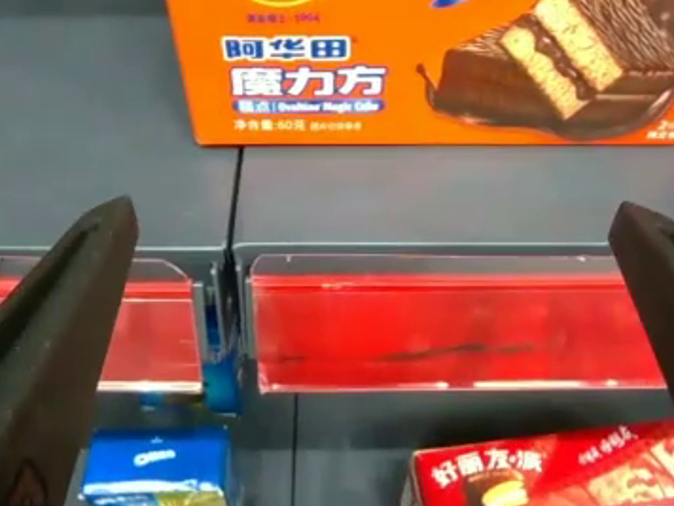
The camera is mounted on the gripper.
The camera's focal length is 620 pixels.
Pixel (614, 436) is at a depth of 45.7 cm.
The distance from pixel (614, 436) to pixel (512, 93) is 34.7 cm.
From the viewpoint of this photo, pixel (122, 131) is 22.8 cm away.
Pixel (165, 10) is at a depth of 27.9 cm.
The distance from the camera to pixel (496, 10) comes out to 18.2 cm.
In camera coordinates, pixel (150, 209) has a depth of 20.6 cm.
